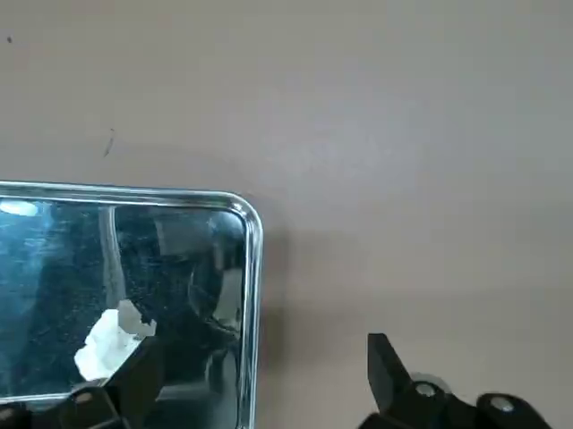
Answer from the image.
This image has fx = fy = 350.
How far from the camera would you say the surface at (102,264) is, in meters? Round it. 0.24 meters.
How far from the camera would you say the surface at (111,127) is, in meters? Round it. 0.25 meters.
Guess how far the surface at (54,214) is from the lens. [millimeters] 241 millimeters.
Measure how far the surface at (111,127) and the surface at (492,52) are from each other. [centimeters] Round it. 29 centimeters.
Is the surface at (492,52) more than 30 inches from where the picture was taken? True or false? False.
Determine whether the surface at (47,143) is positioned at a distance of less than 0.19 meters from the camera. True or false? False.
